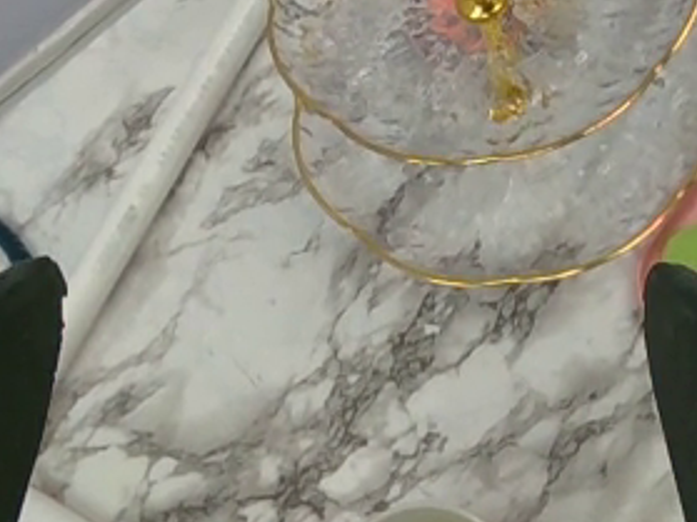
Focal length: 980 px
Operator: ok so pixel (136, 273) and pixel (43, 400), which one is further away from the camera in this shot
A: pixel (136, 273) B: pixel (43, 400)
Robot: A: pixel (136, 273)
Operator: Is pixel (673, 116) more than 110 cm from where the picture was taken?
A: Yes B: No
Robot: B: No
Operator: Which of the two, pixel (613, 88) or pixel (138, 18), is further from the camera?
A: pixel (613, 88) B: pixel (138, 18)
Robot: B: pixel (138, 18)
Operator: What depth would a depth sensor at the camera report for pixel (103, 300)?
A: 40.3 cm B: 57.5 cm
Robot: B: 57.5 cm
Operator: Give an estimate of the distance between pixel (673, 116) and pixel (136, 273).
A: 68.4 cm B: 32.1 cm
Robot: B: 32.1 cm
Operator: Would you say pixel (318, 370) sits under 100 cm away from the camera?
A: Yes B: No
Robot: A: Yes
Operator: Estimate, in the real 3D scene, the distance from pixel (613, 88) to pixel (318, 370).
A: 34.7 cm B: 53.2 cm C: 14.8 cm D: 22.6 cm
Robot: D: 22.6 cm
